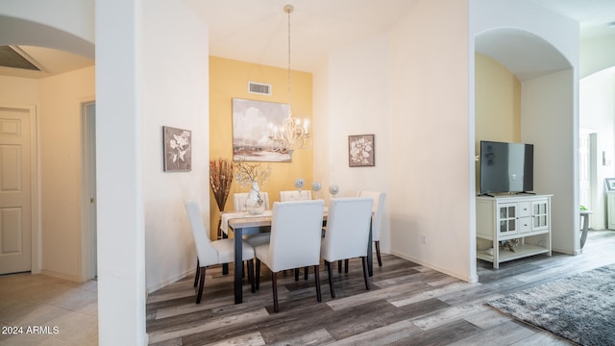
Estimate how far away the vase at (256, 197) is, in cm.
311.1
